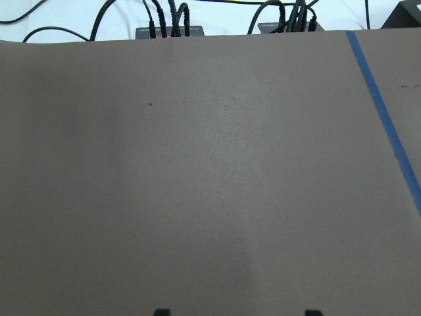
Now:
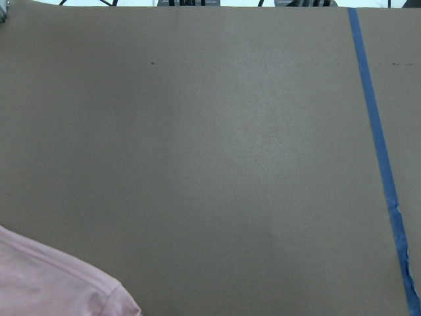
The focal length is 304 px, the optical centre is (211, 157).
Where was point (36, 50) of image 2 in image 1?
[5, 98]
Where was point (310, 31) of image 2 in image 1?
[314, 58]
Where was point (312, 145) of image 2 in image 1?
[341, 183]
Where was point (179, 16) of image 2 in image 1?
[171, 48]
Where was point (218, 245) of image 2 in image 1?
out of view
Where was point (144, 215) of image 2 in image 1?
[165, 294]
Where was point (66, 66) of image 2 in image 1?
[45, 115]
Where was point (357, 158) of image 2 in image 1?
[390, 193]
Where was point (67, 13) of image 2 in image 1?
[39, 52]
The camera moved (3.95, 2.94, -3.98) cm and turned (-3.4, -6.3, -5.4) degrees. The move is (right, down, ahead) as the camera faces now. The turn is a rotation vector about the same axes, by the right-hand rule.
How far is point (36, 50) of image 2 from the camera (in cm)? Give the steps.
Same point in image 1: (5, 98)
Lens distortion: small
Corrected for the turn = (5, 98) rotated by (3.4, 6.3, 5.4) degrees = (55, 67)
Shift in x = 55 - 36 = 19 px
Pixels from centre = 55 - 211 = -156 px
Depth = (focal length * move right - pixels from centre * move ahead) / shift = (304 * 3.95 - (-156) * (-3.98)) / 19 = (1200.8 - 620.88) / 19 = 579.92 / 19 = 30.5 cm
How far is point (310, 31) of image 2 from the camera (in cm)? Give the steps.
Same point in image 1: (314, 58)
Lens distortion: small
Corrected for the turn = (314, 58) rotated by (3.4, 6.3, 5.4) degrees = (366, 45)
Shift in x = 366 - 310 = 56 px
Pixels from centre = 366 - 211 = 155 px
Depth = (focal length * move right - pixels from centre * move ahead) / shift = (304 * 3.95 - 155 * (-3.98)) / 56 = (1200.8 - (-616.9)) / 56 = 1817.7 / 56 = 32.5 cm
